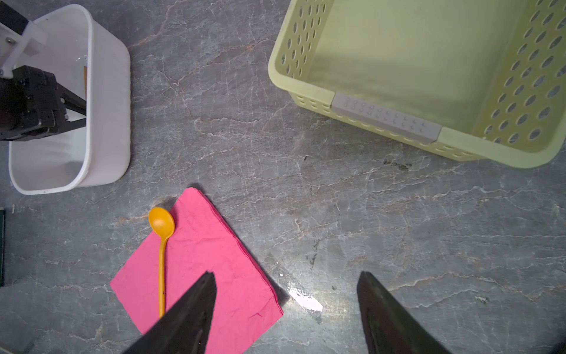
<question>If you guide a person facing the camera toward the white tub @ [99, 149] by clock directions, with 12 straight ahead, is it closer to 9 o'clock or 3 o'clock?</question>
<answer>3 o'clock</answer>
<question>Relative to the orange spoon @ [162, 221], is steering to the right a move toward or away from it?</question>
<answer>away from</answer>
